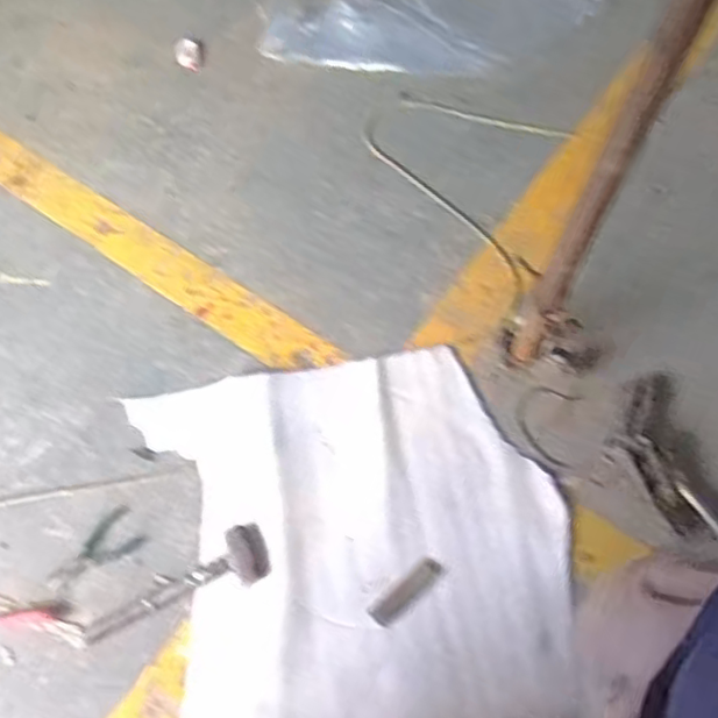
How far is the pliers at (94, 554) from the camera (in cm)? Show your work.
Edges: (52, 591), (137, 534)
True size across the view ≈ 19.8 cm
Apparent size = √((137 - 52)² + (591 - 534)²) = 102 px
Focal length ≈ 720 px
Depth = focal length · true size / apparent size = 720 · 19.8 / 102 = 139.8 cm
